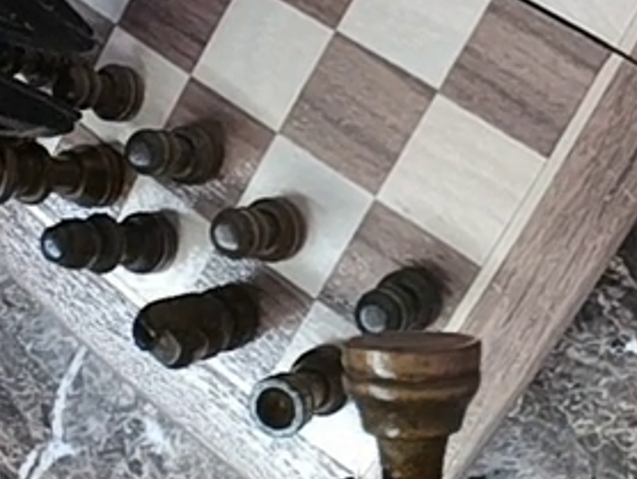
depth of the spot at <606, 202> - 17 cm.
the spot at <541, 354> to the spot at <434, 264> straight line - 3 cm.
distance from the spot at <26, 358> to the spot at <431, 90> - 17 cm.
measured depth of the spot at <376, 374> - 9 cm.
